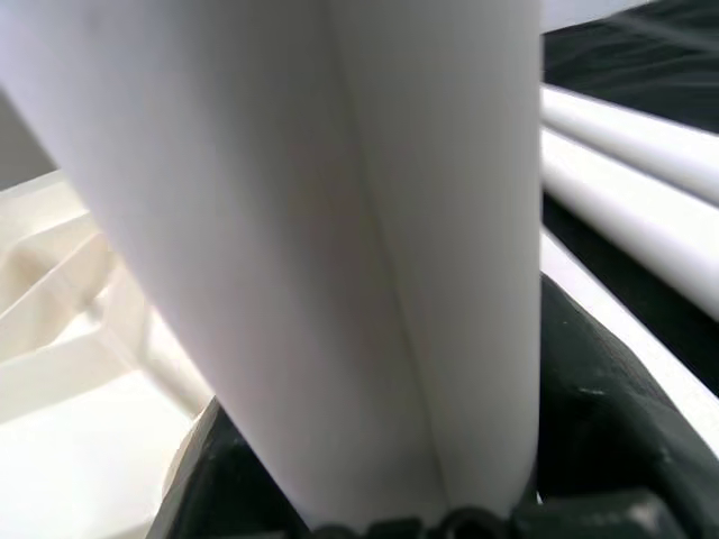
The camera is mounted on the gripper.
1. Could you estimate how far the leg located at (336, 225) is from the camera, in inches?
approx. 2.1 in
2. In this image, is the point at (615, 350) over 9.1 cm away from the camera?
no
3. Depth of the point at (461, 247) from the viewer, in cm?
approx. 5.5 cm
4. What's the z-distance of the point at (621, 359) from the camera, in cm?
approx. 6.3 cm
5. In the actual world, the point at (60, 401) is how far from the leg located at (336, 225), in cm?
approx. 24.8 cm
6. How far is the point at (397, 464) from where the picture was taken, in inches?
approx. 2.4 in
